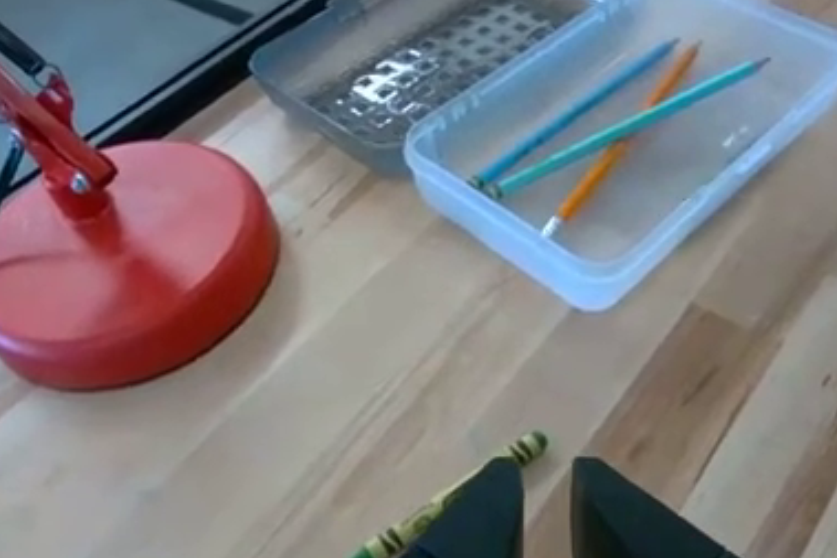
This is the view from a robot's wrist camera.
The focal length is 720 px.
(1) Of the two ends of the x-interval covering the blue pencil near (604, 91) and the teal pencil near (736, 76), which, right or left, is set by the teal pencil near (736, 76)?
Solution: right
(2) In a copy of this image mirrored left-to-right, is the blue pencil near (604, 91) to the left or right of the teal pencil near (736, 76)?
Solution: right
